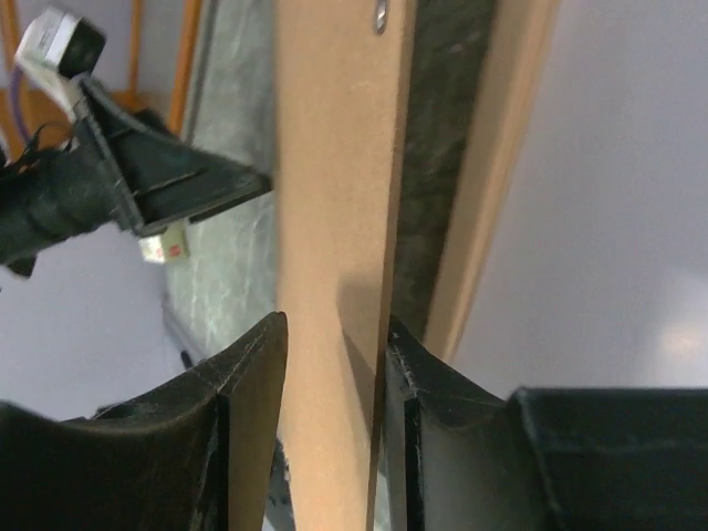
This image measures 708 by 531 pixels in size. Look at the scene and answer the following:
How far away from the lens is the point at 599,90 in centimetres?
17.5

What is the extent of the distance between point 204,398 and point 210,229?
1.614ft

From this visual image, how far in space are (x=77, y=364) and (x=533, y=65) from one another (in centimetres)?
78.5

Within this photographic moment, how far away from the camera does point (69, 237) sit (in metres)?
0.343

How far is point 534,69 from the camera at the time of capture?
0.194m

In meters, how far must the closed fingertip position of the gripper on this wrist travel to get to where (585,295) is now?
0.109

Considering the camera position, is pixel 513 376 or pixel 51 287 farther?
pixel 51 287

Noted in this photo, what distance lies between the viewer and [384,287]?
0.127m

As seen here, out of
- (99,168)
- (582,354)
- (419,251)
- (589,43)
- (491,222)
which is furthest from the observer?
(99,168)

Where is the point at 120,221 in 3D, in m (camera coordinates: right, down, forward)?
(-0.155, -0.029, 0.316)

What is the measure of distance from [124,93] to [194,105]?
206 mm

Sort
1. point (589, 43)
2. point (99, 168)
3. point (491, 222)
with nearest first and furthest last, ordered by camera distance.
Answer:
point (589, 43)
point (491, 222)
point (99, 168)

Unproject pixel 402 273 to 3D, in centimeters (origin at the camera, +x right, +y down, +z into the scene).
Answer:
(2.8, 0.5, 28.4)

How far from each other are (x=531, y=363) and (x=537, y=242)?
0.183 ft

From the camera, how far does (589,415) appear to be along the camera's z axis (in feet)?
0.109

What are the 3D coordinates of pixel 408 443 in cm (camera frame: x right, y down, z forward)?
(0.9, 3.1, 8.3)

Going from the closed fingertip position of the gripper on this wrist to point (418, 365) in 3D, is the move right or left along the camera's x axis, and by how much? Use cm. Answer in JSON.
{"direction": "right", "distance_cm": 2.0}

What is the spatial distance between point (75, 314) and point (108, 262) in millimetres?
93

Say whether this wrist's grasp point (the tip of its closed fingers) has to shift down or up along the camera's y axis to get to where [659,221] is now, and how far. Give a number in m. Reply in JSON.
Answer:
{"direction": "up", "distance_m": 0.033}

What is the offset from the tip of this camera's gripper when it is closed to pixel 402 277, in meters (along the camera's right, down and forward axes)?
(0.035, -0.011, 0.136)

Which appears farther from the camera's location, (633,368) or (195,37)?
(195,37)

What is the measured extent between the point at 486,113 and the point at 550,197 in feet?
0.159

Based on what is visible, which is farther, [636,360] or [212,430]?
[636,360]

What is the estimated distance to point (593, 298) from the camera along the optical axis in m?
0.190

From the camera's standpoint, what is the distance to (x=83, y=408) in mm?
773

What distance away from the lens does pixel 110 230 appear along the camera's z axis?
0.714 meters

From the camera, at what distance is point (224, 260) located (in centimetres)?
52.9
